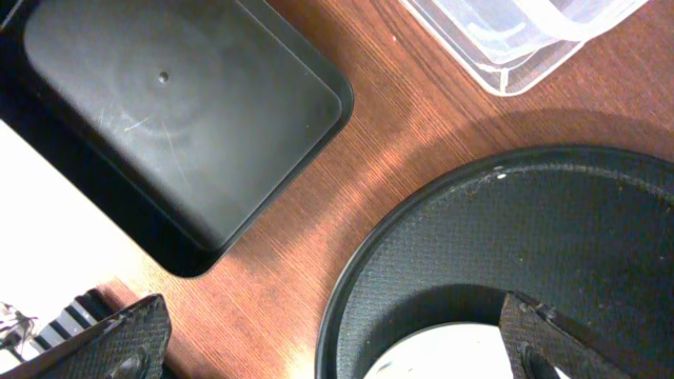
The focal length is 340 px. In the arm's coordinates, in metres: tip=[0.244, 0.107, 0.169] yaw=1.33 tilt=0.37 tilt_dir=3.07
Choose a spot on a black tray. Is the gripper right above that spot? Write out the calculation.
Black tray: at (176, 99)
Where the gripper would land: (351, 213)
Offset right in the image ~ -0.141 m
Offset up in the image ~ 0.090 m
Image right, in the arm's axes = (cos(yaw), sin(yaw)) = (cos(1.33), sin(1.33)) = (0.238, 0.971)
Image up, in the arm's axes = (-sin(yaw), cos(yaw)) = (-0.971, 0.238)
Move = offset right * image right + offset up * image up = -0.141 * (0.238, 0.971) + 0.090 * (-0.971, 0.238) = (-0.121, -0.115) m
New position = tip + move = (0.244, 0.107) + (-0.121, -0.115) = (0.123, -0.008) m
Distance to move = sqrt((-0.121)**2 + (-0.115)**2) = 0.167 m
Lined up (within 0.02 m)? 0.167 >= 0.02, so no
